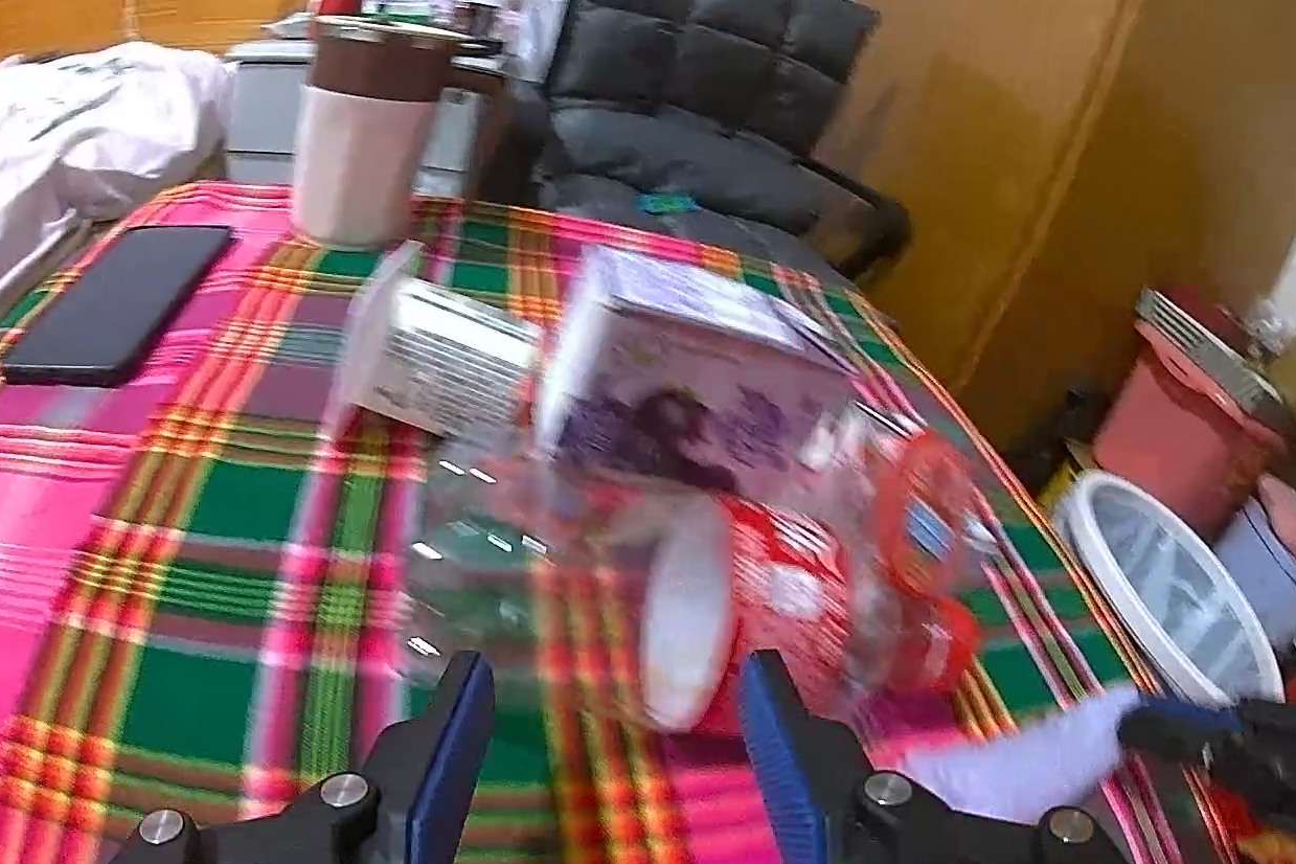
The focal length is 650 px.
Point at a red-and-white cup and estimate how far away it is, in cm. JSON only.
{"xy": [742, 575], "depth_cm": 13.4}
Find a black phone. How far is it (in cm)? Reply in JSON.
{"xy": [96, 334], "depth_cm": 21.0}
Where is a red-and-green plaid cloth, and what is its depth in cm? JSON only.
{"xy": [80, 613], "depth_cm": 13.0}
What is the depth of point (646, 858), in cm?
13.8
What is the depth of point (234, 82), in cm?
65.3
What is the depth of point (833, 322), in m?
0.456
